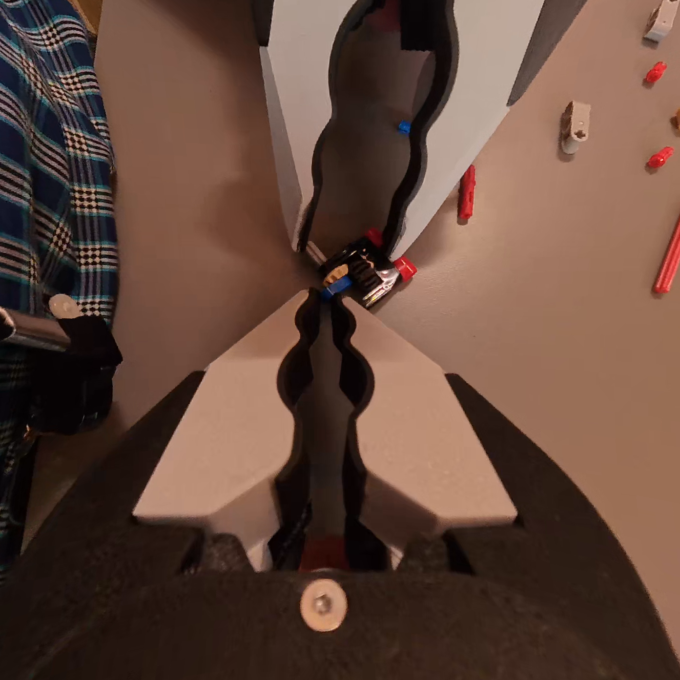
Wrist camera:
point 549,81 depth value = 188mm
camera range gap point 76,179 over point 441,515 = 72mm
direct distance point 150,572–point 253,125 = 176mm
farther one between point 226,383 and point 254,272 = point 254,272
point 253,125 z-depth = 174mm
depth to point 150,572 = 56mm
spatial distance point 441,515 to point 226,383 = 53mm
